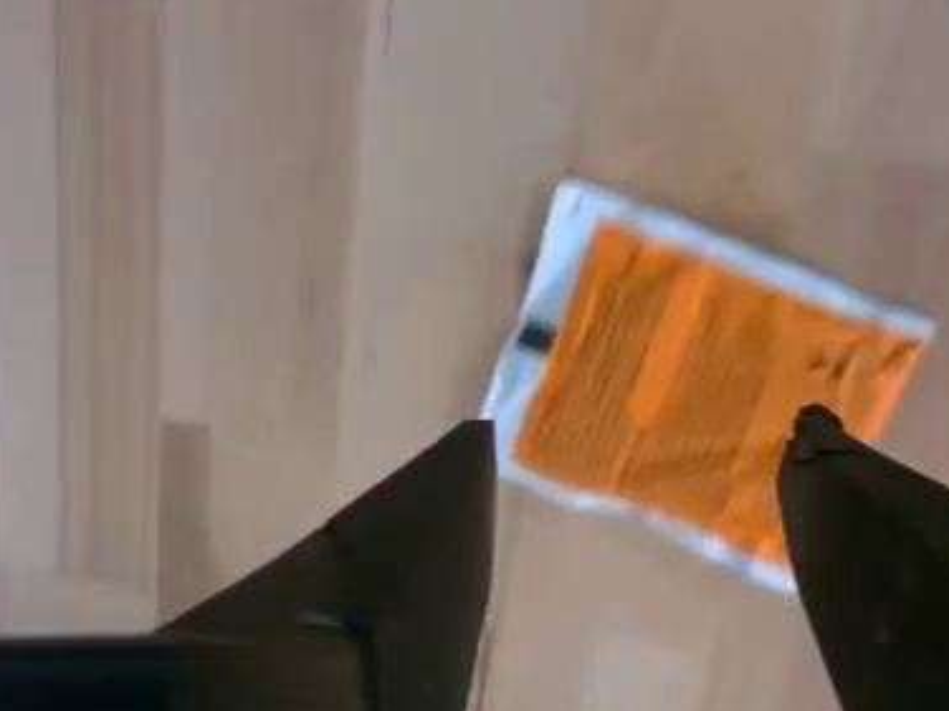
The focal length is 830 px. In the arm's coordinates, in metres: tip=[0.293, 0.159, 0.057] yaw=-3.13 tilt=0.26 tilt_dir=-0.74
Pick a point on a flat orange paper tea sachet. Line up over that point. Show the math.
Flat orange paper tea sachet: pixel (702, 398)
Where the gripper would land: (681, 360)
Gap right in the picture: about 0.004 m
Gap up in the picture: about -0.007 m
Picture right, in the arm's axes = (cos(yaw), sin(yaw)) = (cos(-3.13), sin(-3.13)) = (-1.000, -0.012)
Picture up, in the arm's axes = (-sin(yaw), cos(yaw)) = (0.012, -1.000)
Move = gap right * picture right + gap up * picture up = 0.004 * (-1.000, -0.012) + (-0.007) * (0.012, -1.000) = (-0.004, 0.007) m
Target = tip + move = (0.293, 0.159) + (-0.004, 0.007) = (0.289, 0.166) m
Length of the move = sqrt((-0.004)^2 + 0.007^2) = 0.008 m
Lined up to begin with (within 0.02 m)? 0.008 < 0.02, so yes
